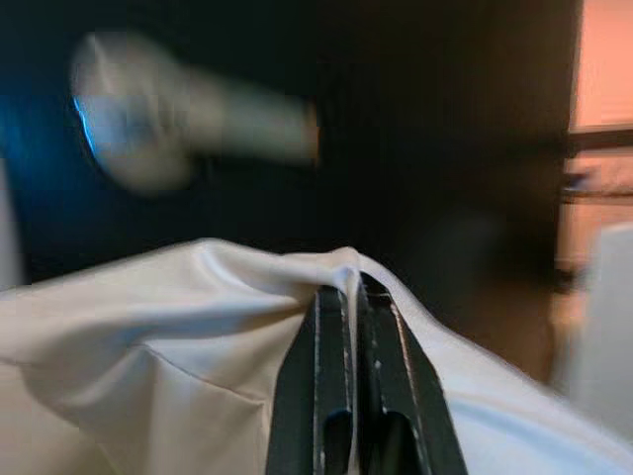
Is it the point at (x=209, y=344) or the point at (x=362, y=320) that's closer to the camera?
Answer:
The point at (x=362, y=320)
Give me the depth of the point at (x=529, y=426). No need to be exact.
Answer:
Roughly 10 centimeters
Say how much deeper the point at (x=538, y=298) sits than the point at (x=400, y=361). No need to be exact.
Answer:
Roughly 78 centimeters
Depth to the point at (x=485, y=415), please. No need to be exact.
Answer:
Roughly 10 centimeters
